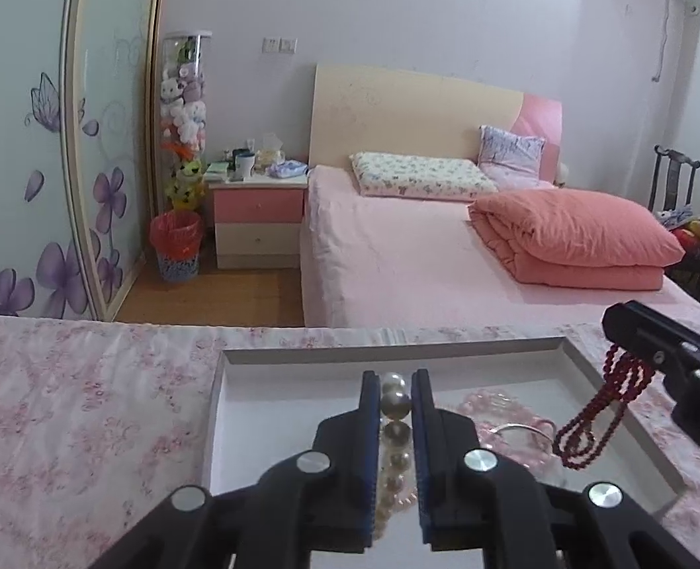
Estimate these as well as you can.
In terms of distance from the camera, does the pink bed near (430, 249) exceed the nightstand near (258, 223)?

no

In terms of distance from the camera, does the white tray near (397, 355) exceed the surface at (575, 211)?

no

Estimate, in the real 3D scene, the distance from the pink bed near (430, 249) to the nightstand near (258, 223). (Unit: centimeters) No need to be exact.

91 cm

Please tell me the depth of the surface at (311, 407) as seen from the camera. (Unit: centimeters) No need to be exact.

31 cm

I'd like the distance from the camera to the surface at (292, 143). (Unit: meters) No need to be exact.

2.05 m

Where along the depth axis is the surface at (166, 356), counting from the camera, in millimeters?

344 mm

